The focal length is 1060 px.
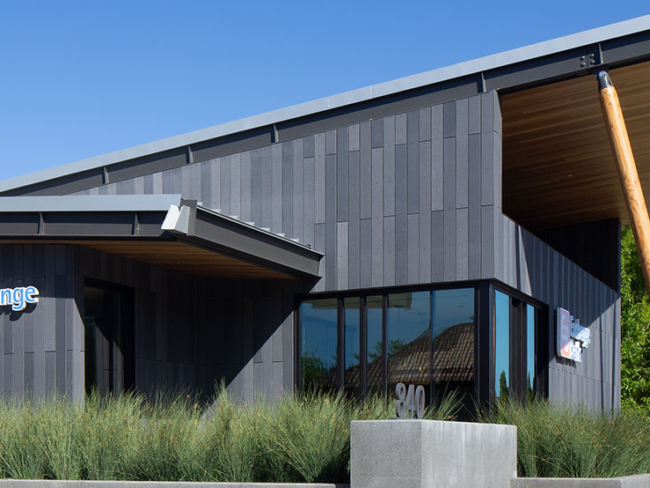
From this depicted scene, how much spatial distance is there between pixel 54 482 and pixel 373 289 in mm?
7752

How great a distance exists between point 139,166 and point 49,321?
19.0 feet

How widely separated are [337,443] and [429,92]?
27.2ft

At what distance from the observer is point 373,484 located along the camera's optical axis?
10.2 metres

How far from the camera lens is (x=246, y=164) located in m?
19.7

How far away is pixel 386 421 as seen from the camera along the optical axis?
33.3ft

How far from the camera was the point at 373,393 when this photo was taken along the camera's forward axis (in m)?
17.9

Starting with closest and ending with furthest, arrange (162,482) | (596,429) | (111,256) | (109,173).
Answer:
(162,482), (596,429), (111,256), (109,173)

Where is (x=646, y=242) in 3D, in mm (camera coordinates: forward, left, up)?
(16513, -4790, -3)

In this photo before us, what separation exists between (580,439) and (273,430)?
13.3 feet

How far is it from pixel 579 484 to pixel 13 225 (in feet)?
28.9

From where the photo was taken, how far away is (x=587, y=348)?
24.6 meters

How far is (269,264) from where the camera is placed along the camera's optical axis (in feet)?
56.4

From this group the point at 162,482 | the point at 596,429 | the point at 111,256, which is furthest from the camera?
the point at 111,256

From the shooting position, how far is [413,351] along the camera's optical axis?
17853 mm

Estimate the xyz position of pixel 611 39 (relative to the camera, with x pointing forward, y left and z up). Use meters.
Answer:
(17.08, -4.36, 3.11)

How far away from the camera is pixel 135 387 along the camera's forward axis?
1755cm

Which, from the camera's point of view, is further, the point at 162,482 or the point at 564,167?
the point at 564,167

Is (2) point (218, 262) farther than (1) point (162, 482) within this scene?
Yes

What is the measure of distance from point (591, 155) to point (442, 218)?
560 cm

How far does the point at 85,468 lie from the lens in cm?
1227

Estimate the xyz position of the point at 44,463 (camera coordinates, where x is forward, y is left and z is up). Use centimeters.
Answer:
(1236, 337, -264)

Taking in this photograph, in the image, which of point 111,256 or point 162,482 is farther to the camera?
point 111,256
